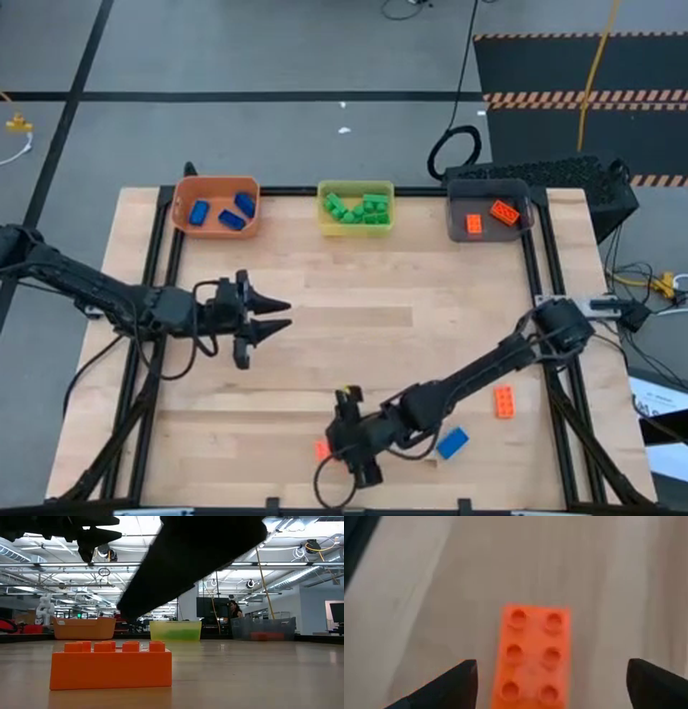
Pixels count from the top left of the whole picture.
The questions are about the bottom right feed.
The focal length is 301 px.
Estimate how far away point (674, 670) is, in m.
0.148
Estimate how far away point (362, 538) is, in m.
0.178
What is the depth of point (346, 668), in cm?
15.2
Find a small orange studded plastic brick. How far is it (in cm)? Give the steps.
Location: (532, 679)
Opposite edges: (494, 678), (568, 683)
Apparent size = √((568 - 494)² + (683 - 678)²) = 74 px
Actual size ≈ 3.2 cm
Distance from the camera = focal length · actual size / apparent size = 301 · 3.2 / 74 = 13.0 cm
